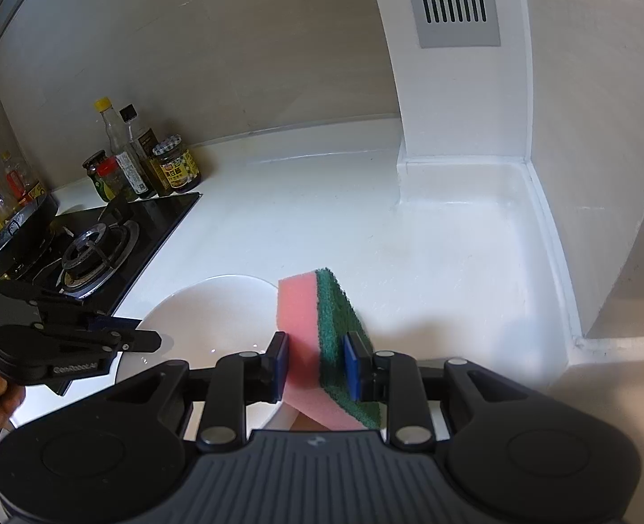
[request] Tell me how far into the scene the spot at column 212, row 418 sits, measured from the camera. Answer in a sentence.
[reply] The range from the camera to the spot at column 212, row 418 is 6.1 cm.
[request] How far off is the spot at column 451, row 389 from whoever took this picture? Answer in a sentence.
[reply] The camera is separated from the spot at column 451, row 389 by 7.6 cm.
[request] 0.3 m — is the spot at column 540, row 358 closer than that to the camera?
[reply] Yes.
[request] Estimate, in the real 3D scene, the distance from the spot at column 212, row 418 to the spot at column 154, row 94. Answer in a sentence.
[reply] The spot at column 154, row 94 lies at a distance from the spot at column 212, row 418 of about 67.6 cm.
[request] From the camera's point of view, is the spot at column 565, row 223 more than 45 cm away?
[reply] No.
